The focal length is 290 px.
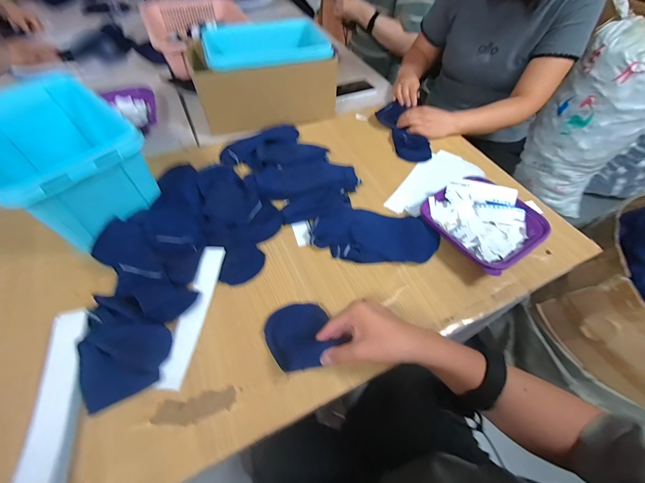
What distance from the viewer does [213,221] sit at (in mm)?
521

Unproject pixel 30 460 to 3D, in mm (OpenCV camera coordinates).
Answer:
(-307, 230, 309)

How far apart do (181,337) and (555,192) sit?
189.7 centimetres

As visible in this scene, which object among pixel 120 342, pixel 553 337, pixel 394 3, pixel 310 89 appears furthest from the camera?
pixel 394 3

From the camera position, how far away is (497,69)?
31.60 inches

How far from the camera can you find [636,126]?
1.275 m

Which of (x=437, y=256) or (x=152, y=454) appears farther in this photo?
(x=437, y=256)

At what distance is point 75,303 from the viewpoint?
17.49 inches

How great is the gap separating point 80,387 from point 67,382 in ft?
0.054

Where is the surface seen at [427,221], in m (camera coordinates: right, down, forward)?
(0.190, -0.036, 0.534)

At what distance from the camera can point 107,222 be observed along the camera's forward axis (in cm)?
47.1

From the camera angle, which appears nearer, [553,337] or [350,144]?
[350,144]

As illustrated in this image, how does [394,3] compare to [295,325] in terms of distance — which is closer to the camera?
[295,325]

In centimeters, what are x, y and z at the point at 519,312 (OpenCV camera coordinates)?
(64.1, 23.2, 95.6)

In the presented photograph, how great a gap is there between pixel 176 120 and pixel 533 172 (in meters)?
1.709

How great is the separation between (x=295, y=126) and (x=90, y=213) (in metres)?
0.477

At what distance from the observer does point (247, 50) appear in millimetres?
658

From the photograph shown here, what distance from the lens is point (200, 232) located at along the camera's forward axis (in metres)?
0.507

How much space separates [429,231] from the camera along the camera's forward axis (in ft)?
1.724

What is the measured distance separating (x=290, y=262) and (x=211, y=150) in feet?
1.167

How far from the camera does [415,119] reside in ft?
2.320

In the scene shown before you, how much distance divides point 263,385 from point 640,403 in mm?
989

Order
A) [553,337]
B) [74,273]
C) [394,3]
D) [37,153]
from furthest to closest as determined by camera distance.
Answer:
[394,3] → [553,337] → [37,153] → [74,273]
